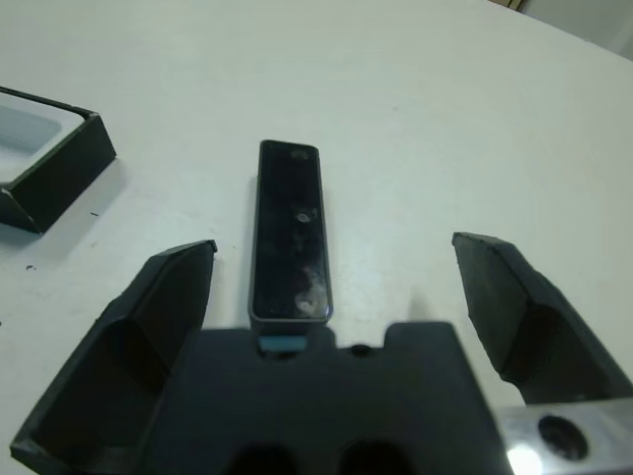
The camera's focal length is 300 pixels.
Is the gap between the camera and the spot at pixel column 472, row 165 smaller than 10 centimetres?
No.
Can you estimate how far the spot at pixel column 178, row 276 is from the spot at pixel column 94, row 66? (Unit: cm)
16.9 centimetres.
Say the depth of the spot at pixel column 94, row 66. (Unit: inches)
7.2 inches.
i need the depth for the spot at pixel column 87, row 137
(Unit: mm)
124 millimetres.
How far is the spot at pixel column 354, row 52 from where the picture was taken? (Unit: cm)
25.9 centimetres.
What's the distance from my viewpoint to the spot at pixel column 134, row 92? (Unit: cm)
17.6 centimetres.
